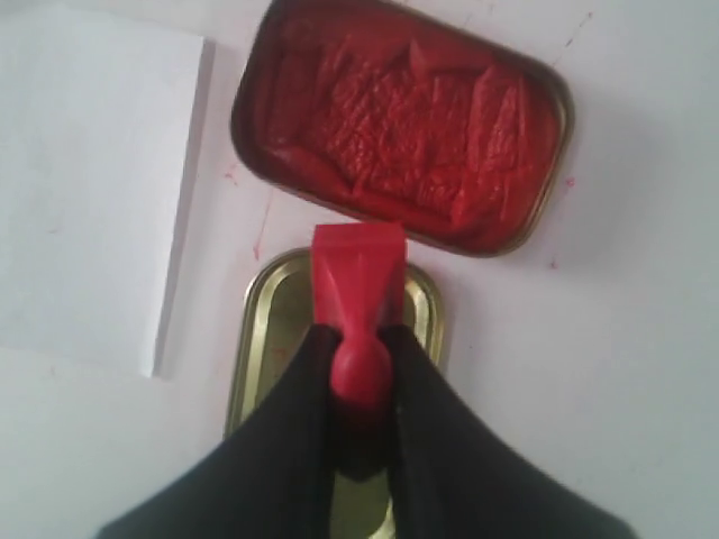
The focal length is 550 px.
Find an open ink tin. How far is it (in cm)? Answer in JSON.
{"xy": [404, 125], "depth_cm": 23.5}
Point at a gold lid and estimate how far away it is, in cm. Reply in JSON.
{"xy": [261, 326], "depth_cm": 23.7}
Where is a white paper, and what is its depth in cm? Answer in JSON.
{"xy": [91, 181], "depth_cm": 23.5}
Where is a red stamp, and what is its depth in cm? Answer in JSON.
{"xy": [357, 264], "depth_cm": 11.6}
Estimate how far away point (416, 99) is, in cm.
23.4
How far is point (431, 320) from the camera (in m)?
0.240
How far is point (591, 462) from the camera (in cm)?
24.9
